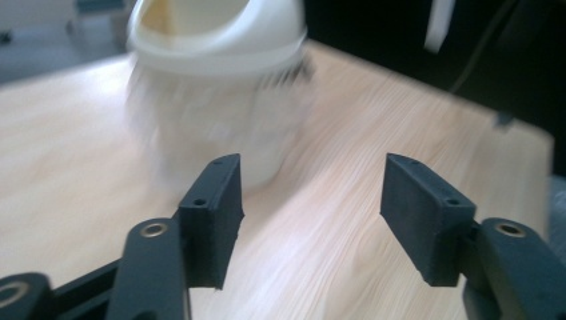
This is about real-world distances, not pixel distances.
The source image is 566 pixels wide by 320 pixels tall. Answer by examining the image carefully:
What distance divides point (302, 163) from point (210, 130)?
0.448ft

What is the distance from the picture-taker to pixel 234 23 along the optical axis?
184 millimetres

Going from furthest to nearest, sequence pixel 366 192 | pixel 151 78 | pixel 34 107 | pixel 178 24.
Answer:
pixel 34 107, pixel 366 192, pixel 178 24, pixel 151 78

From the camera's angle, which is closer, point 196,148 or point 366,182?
point 196,148

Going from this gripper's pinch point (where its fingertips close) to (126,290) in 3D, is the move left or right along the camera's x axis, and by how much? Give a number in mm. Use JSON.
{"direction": "left", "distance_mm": 37}

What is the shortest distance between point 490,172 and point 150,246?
413mm

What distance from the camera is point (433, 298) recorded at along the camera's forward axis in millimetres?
227

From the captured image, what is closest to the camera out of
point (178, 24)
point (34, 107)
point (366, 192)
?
point (178, 24)

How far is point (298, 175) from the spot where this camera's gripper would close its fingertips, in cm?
19.7

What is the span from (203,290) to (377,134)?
11.25 inches

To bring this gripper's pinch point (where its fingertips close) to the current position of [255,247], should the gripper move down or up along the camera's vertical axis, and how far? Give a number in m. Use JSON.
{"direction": "down", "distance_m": 0.065}

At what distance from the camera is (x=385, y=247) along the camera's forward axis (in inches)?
10.08

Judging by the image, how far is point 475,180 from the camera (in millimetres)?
343

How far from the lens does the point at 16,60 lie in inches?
57.57

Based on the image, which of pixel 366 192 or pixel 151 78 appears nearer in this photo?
pixel 151 78

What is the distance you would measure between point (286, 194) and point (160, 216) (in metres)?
0.117

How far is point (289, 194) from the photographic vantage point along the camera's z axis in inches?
11.36

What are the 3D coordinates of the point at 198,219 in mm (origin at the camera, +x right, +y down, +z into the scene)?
(-20, 14, 70)

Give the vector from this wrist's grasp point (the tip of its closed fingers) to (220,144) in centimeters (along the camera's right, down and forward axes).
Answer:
(-5.7, -1.9, 10.9)

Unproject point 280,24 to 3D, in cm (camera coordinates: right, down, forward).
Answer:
(-0.2, -9.2, 19.6)

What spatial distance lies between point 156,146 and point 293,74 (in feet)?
0.411

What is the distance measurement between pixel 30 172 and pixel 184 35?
198 millimetres

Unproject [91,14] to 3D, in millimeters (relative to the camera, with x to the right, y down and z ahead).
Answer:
(-848, -648, 1270)

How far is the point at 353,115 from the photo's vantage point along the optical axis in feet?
1.359

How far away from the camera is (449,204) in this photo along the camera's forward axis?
0.069 metres

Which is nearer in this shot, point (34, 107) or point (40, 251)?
point (40, 251)

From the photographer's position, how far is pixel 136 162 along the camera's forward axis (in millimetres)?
297
